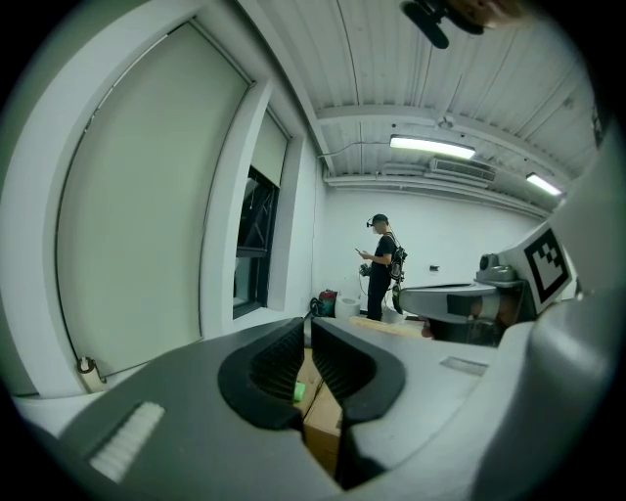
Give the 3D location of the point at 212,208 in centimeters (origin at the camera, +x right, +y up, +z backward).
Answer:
(-61.3, 25.5, -81.4)

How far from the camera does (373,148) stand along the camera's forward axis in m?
2.07

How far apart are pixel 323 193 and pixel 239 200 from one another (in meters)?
2.17

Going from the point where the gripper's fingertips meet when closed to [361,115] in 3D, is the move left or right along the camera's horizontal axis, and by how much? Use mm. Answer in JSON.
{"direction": "right", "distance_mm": 584}

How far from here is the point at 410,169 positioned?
2.17m

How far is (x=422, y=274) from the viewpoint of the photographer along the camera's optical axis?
97.72 inches

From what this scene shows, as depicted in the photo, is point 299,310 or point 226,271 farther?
point 299,310

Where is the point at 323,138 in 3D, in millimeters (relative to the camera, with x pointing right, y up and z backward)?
(181, 1559, -1785)

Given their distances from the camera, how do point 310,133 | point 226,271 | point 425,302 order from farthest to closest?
point 310,133, point 226,271, point 425,302

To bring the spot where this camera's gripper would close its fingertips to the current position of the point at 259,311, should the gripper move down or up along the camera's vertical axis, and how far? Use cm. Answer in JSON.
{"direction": "down", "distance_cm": 63.9}

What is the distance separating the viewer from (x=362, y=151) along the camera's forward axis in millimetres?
2193

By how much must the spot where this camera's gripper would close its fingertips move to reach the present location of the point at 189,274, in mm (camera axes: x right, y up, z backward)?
(-731, -97, -623)

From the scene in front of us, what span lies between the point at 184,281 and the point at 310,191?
1.87 m

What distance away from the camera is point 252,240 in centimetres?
167.3

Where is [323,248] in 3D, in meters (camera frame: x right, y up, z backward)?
(0.260, 0.026, -2.959)

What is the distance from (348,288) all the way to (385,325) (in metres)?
1.67

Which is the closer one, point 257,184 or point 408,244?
point 257,184

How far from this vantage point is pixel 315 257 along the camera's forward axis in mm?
2556

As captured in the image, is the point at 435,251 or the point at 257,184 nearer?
the point at 257,184

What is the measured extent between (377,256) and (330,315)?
4.804 feet

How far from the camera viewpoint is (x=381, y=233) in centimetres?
181.2

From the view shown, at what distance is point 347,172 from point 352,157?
56.1 cm

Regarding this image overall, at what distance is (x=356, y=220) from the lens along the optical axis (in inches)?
112.19

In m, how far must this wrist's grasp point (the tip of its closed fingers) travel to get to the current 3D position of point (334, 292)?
2.79

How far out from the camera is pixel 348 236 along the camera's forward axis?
286.3 centimetres

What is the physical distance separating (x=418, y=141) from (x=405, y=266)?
2.15 metres

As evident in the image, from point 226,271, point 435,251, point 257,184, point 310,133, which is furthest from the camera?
point 435,251
